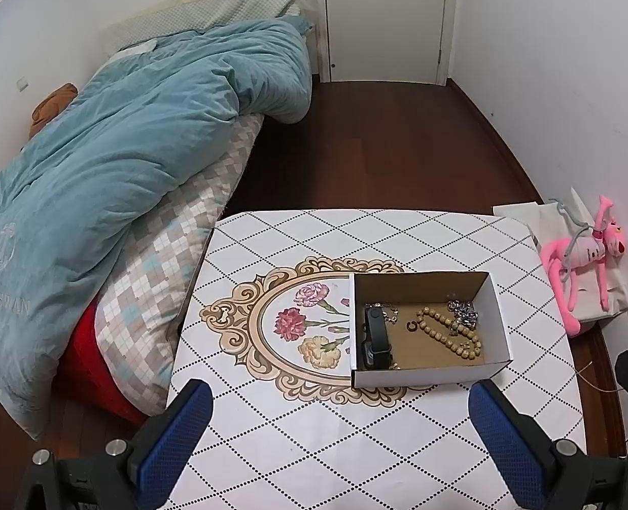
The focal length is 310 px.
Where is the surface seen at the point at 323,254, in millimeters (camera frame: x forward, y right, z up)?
(482, 14, 0)

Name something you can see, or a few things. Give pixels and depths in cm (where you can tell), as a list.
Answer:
- table (336, 478): 28.1 cm
- small dark ring (410, 326)
- shut door (387, 12)
- teal duvet (98, 159): 41.7 cm
- black wristband (377, 339): 33.3 cm
- silver chain (463, 312)

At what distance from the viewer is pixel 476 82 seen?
154.3 cm

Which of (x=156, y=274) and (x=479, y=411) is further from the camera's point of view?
(x=156, y=274)

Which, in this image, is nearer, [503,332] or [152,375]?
[503,332]

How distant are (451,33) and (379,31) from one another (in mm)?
518

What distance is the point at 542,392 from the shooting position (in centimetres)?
30.3

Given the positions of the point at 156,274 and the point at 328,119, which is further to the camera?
the point at 328,119

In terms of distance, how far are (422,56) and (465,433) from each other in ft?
7.810

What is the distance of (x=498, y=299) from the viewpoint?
32.3 cm

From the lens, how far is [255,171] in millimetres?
1421

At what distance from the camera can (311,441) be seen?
31.2 cm

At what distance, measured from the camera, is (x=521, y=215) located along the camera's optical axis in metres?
0.811

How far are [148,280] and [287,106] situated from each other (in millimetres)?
780

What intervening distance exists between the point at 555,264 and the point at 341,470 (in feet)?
2.632

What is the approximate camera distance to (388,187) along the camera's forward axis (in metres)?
1.274

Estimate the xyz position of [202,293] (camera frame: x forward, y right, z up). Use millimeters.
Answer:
(459, -174, -57)

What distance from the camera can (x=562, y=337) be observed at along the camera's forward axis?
0.344m
